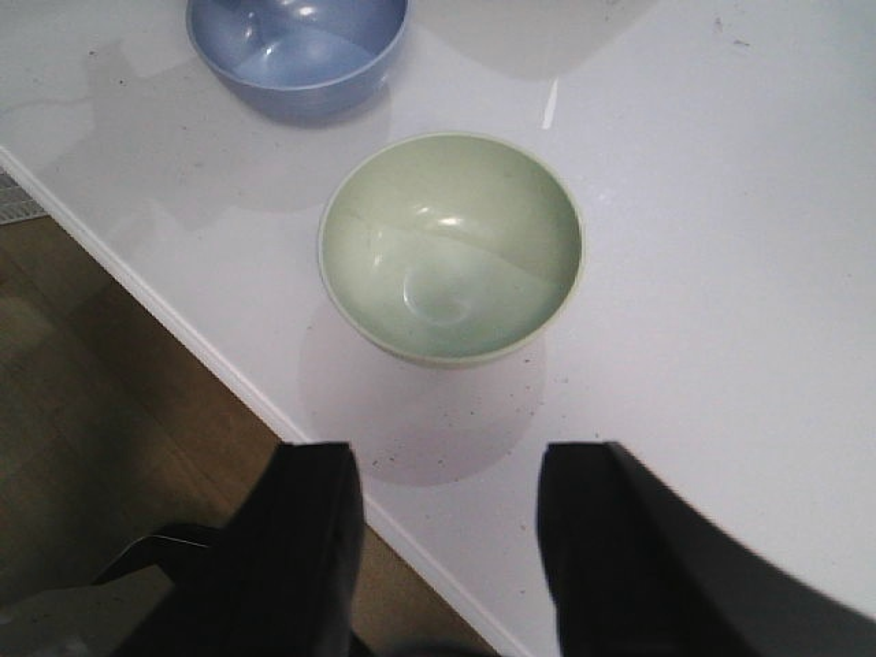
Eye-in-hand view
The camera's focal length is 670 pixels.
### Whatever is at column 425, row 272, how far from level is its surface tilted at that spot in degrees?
Approximately 10°

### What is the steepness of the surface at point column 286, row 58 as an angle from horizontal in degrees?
Approximately 6°

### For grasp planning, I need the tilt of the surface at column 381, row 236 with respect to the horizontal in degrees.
Approximately 50°

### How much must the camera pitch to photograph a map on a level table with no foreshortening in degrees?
Approximately 24°

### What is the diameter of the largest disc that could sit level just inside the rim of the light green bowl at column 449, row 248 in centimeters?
Approximately 11.9 cm

